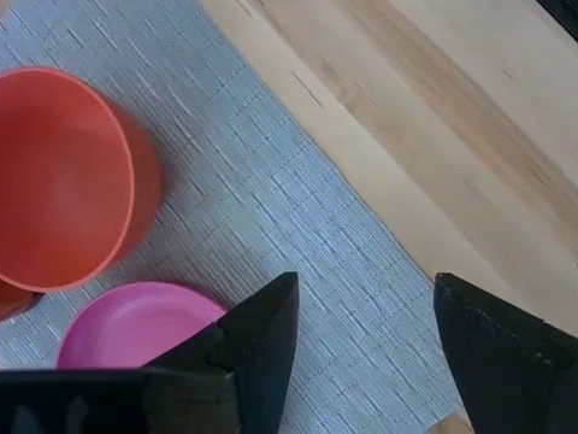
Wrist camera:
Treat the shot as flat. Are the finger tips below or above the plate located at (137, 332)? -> Above.
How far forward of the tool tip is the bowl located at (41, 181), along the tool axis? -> About 206 mm.
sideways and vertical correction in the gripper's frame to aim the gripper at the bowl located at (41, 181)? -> 245 mm to the left / 21 mm down.
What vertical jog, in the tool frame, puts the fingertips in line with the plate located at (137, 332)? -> 149 mm down.
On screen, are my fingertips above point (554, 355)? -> Yes.
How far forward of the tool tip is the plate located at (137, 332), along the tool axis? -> About 185 mm.
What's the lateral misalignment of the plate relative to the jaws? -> 179 mm to the left.
